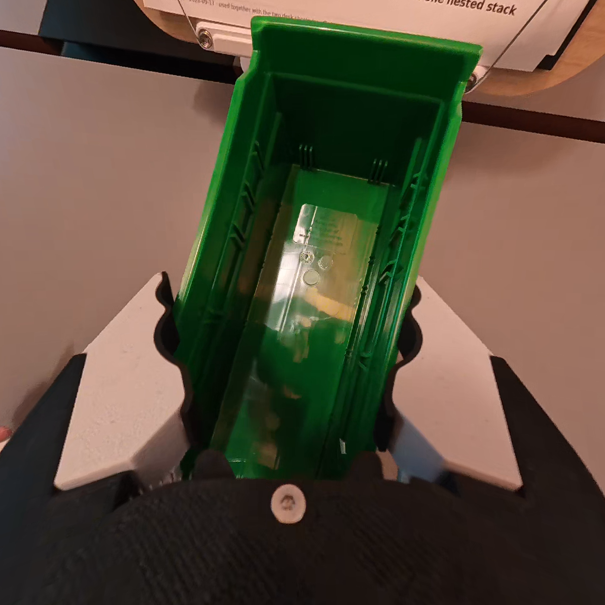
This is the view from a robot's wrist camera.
[INFO] point (531,12) camera distance: 17.3 cm.
[INFO] point (117,94) observed depth: 33.4 cm.
[INFO] point (163,231) camera depth: 32.6 cm.
